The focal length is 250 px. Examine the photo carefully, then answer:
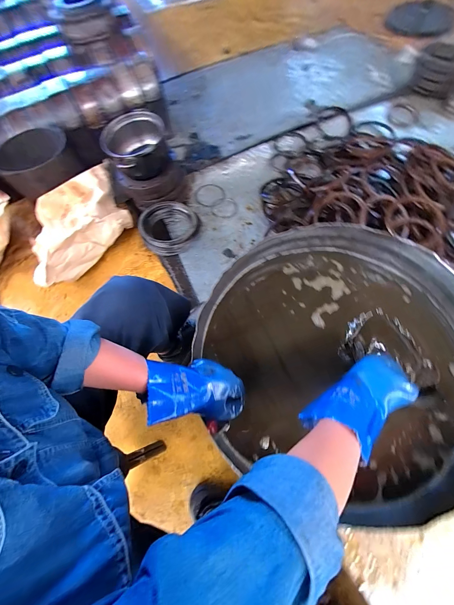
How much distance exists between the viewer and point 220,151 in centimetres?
122.2

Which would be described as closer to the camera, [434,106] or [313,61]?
[434,106]

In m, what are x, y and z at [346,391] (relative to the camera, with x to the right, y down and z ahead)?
(0.180, 0.135, 0.381)

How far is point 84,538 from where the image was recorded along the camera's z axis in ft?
0.67

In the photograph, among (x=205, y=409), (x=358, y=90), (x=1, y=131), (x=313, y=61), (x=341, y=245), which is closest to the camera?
(x=205, y=409)

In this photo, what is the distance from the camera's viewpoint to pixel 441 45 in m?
1.19

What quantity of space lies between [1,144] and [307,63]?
167.9cm

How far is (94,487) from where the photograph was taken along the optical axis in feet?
0.79

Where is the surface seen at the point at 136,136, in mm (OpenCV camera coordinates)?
(-357, -655, 994)

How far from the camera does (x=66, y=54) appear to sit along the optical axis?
1439 mm

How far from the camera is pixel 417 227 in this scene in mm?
860

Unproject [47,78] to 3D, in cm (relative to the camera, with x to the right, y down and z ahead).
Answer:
(-92.8, -116.2, 130.5)

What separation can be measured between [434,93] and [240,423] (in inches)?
70.02

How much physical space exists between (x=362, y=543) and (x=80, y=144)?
1861mm

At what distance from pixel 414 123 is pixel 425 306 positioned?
1.23 m

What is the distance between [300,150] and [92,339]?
3.822 ft

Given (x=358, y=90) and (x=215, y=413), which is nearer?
(x=215, y=413)

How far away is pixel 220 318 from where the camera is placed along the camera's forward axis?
0.72 m

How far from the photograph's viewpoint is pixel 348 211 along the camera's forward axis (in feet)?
2.92

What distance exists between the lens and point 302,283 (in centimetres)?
59.9

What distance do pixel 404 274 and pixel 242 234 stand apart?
0.60 m

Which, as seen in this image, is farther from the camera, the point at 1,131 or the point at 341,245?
the point at 1,131

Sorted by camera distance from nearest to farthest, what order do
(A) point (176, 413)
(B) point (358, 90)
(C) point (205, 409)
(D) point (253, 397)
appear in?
(A) point (176, 413) < (C) point (205, 409) < (D) point (253, 397) < (B) point (358, 90)
